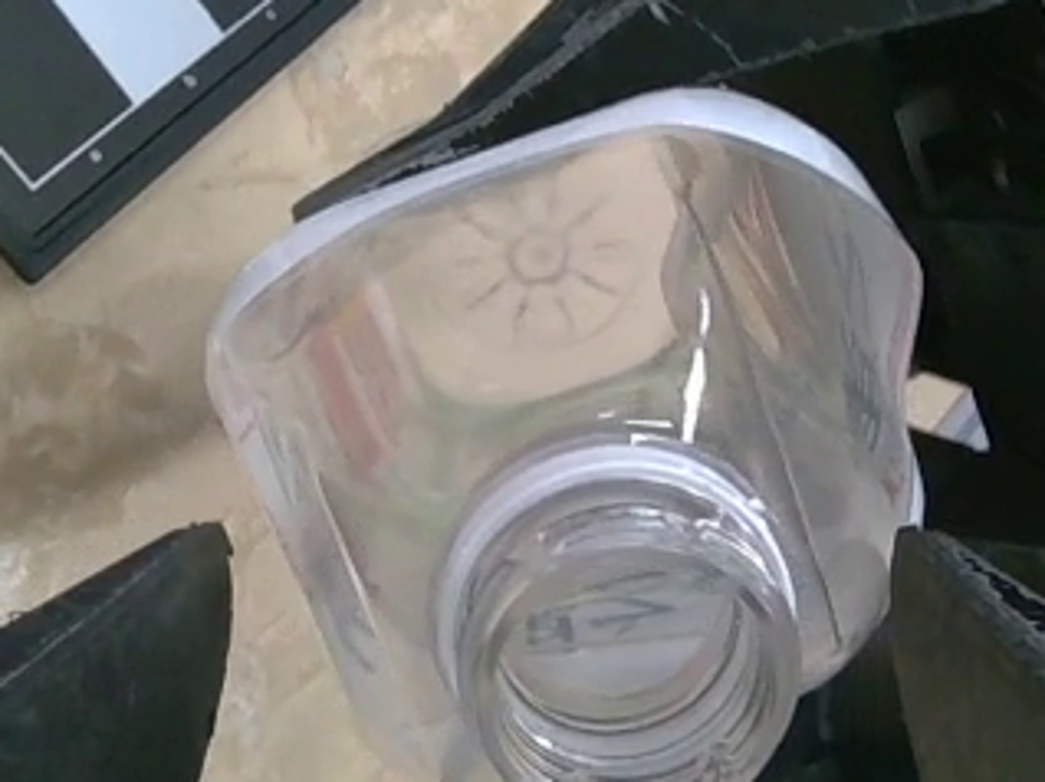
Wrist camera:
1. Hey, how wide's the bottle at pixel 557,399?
approximately 7.9 cm
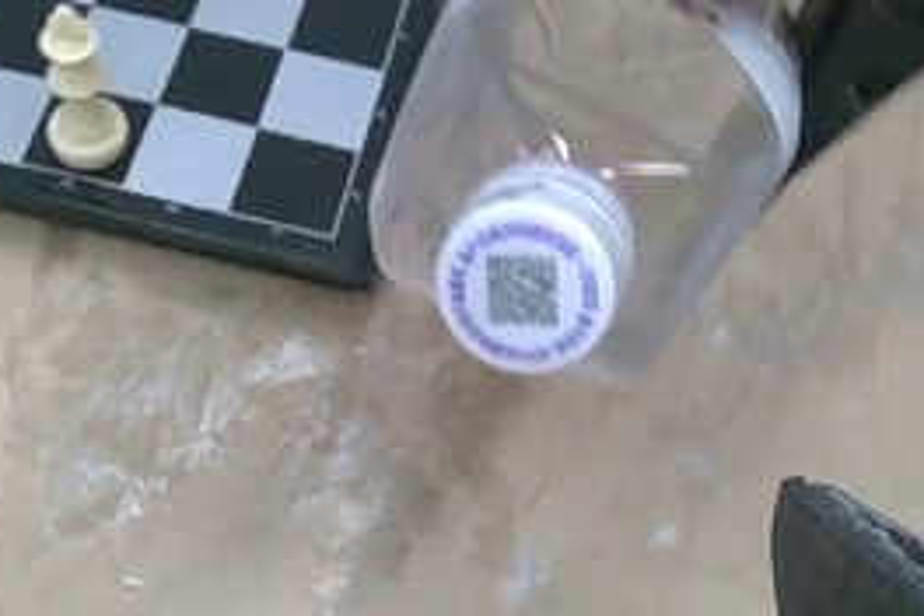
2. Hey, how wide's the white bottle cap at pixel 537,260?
approximately 2.8 cm
